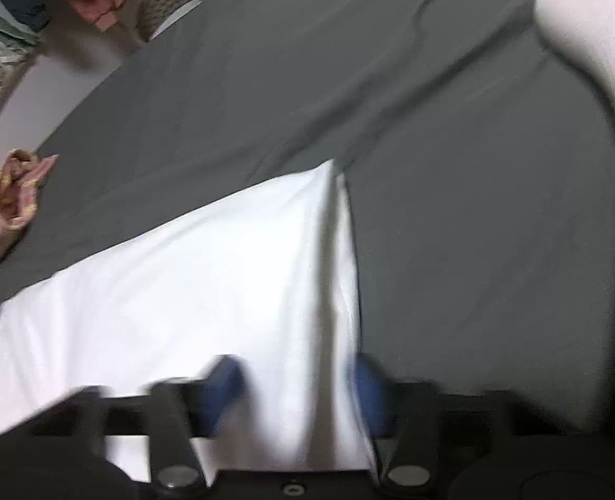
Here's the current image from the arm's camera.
**Question:** Estimate depth: pixel (547,249).
**Answer:** 13.4 centimeters.

**Question:** What's the distance between the pink cloth at (15,201) and the sheet at (314,63)?
**Answer:** 49.5 centimeters.

**Question:** What is the depth value of the white garment at (181,285)?
**Answer:** 18.9 centimeters.

**Question:** Now determine: the sheet at (314,63) or the pink cloth at (15,201), which is farther from the camera?
**Answer:** The pink cloth.

**Question:** Which of pixel (256,59) and pixel (37,103) is at the greater distance from the camera?
**Answer:** Pixel (37,103).

**Question:** Distance of pixel (222,21) relative to pixel (334,24)?
**Answer:** 17.8 centimeters.

**Question:** Which of pixel (334,24) or pixel (222,21) is the shorter distance from the camera?
**Answer:** Pixel (334,24).

**Question:** What's the depth to pixel (458,0)?
**Answer:** 21.3 centimeters.

